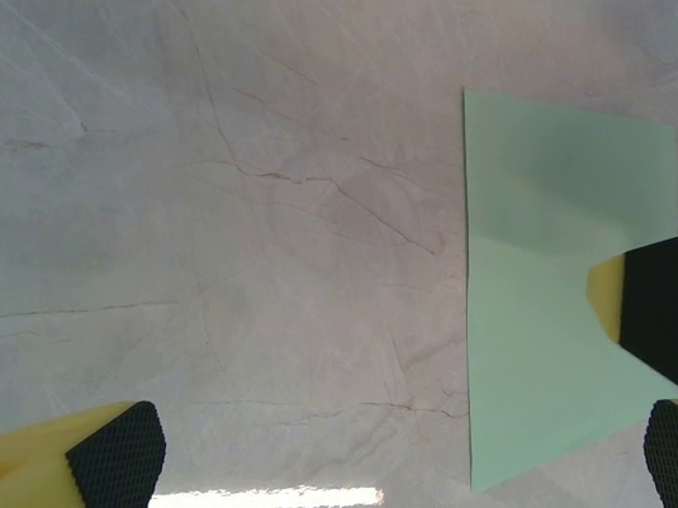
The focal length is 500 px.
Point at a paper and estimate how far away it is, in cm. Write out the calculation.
Pixel: (573, 188)
Opposite edges: (569, 109), (575, 447)
Size in the image = √((575 - 569)² + (447 - 109)²) = 338 px
Real size ≈ 18.8 cm
Depth = focal length × real size / size in the image = 500 × 18.8 / 338 = 27.8 cm
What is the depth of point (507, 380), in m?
0.247
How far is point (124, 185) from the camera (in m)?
0.154
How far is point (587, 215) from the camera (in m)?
0.282
